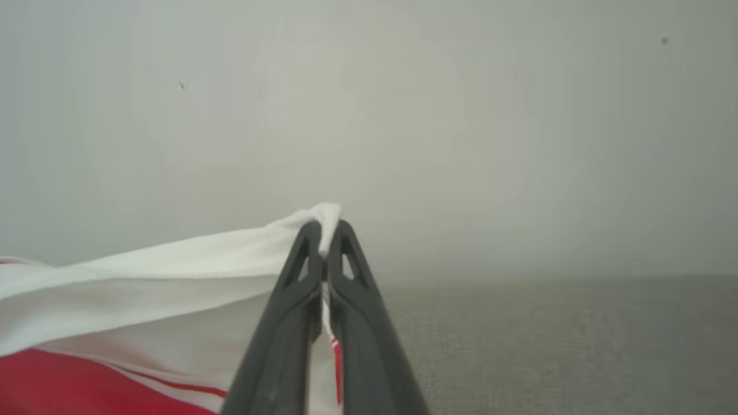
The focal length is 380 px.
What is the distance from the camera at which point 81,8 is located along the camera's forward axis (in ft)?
1.176

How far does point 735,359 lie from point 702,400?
0.152ft

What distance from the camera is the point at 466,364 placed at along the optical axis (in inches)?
10.17

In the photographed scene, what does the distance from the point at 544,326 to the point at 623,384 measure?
5.6cm

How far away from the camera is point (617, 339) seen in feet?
0.865

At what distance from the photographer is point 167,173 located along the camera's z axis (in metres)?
0.428

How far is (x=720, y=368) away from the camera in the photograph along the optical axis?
0.779 feet

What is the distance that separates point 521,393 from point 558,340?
0.174 ft

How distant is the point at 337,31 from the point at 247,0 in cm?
9.3

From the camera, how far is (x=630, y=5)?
341mm

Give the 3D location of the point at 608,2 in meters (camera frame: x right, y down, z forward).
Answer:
(0.214, -0.184, 0.339)

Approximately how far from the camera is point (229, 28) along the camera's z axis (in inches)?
13.94

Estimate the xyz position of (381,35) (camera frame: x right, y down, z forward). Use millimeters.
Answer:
(11, -161, 346)

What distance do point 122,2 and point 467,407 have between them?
1.549 feet

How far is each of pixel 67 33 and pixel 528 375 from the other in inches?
20.82

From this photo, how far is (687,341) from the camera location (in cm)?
25.7

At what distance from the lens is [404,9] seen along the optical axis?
340 millimetres

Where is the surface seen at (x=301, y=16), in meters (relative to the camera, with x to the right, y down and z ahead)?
(-0.064, -0.182, 0.346)
